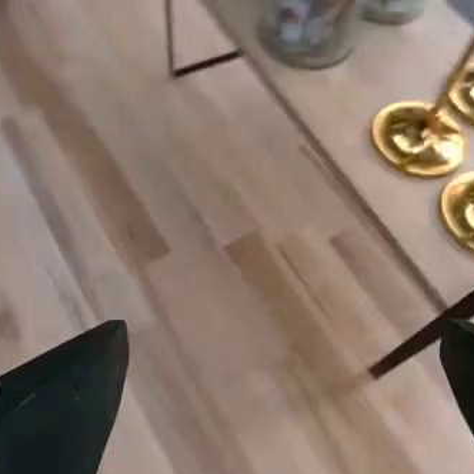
Along the approach direction, how far is the silver-grey metal jar at pixel <306, 29> past the fingertips?
26.9 centimeters.
What side-to-side motion aligns the claw with the silver-grey metal jar at pixel <306, 29>?
Right: 3.0 centimeters.
In the wrist cam, what up/down offset separates the end effector's pointing axis from the silver-grey metal jar at pixel <306, 29>?
Up: 9.3 centimeters.
